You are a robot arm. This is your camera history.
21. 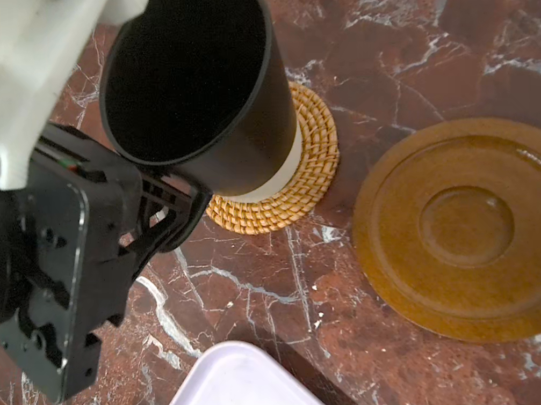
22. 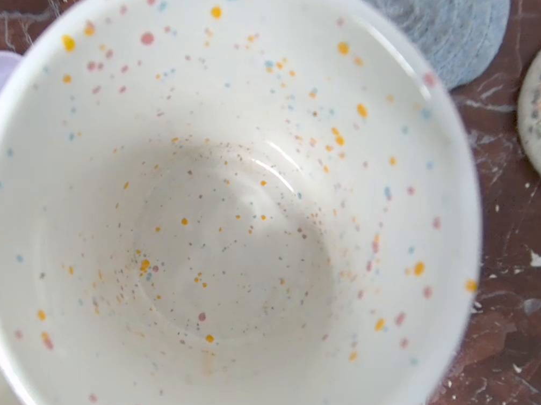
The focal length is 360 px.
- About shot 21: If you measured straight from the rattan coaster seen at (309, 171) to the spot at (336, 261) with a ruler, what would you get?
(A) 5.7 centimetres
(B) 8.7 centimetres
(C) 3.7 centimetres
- A
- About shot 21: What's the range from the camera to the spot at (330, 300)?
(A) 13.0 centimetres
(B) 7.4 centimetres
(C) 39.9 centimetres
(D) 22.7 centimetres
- D
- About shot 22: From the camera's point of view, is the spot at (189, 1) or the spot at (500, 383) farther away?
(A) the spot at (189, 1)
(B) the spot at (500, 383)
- B
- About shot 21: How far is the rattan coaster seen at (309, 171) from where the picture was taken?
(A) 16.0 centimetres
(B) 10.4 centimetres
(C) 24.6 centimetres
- C
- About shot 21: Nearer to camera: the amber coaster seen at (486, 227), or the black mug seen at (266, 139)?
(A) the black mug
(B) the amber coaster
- A
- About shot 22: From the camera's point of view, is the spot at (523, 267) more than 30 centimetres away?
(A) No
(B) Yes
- A
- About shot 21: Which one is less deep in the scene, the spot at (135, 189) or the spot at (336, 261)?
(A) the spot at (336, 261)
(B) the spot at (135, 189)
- B
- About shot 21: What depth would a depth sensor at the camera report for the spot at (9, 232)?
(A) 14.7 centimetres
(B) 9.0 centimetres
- B
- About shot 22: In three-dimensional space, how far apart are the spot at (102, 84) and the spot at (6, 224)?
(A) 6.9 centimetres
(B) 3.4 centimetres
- B
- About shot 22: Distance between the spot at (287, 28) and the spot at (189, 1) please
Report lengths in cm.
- 2.0 centimetres
